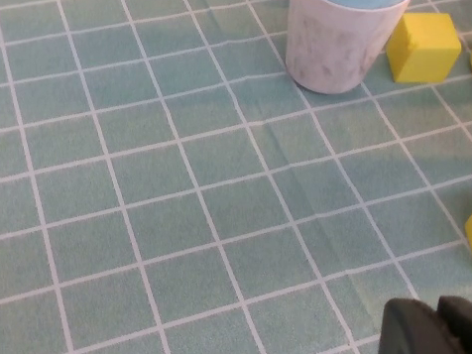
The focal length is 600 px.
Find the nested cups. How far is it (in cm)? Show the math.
Position in the image: (343, 14)
Opposite edges: (289, 14), (398, 21)
Size in pixels = √((398 − 289)² + (21 − 14)²) = 109 px
True size ≈ 6.7 cm
Depth = focal length × true size / size in pixels = 600 × 6.7 / 109 = 36.9 cm
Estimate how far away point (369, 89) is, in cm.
43.3
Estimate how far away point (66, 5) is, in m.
0.466
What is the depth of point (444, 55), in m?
0.416
